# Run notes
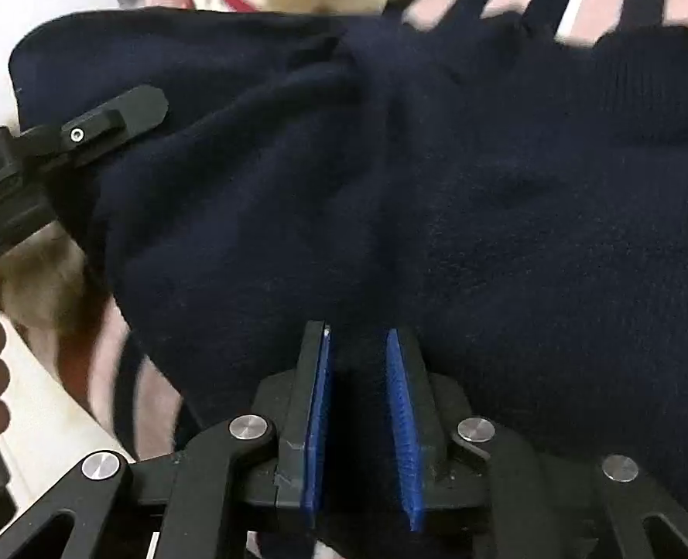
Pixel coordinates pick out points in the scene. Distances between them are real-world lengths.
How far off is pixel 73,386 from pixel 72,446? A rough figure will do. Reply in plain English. 90 cm
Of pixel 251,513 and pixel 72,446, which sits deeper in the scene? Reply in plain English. Pixel 72,446 is the more distant one.
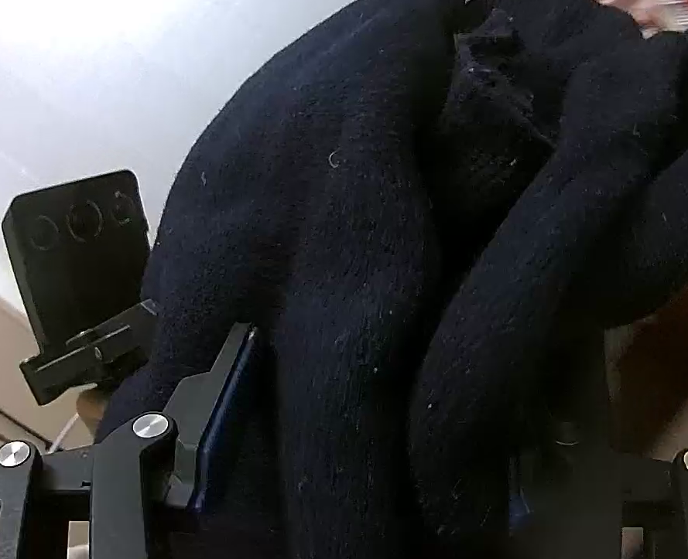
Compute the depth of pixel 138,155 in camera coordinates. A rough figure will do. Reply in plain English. I'd estimate 200 cm.
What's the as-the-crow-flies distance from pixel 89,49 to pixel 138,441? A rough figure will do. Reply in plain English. approx 234 cm
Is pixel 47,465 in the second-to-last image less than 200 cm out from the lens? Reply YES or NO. YES
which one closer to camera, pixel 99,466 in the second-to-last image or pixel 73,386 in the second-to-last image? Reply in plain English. The nearer one is pixel 99,466 in the second-to-last image.
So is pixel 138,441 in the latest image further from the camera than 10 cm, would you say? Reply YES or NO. NO
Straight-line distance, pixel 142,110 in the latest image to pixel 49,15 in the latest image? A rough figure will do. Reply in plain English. Estimated: 73 cm.
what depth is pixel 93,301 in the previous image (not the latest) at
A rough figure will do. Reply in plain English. The camera is 31 cm from pixel 93,301 in the previous image (not the latest).
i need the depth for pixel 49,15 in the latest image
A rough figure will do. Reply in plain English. Roughly 170 cm from the viewpoint.
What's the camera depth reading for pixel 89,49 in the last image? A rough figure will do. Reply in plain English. I'd say 180 cm.
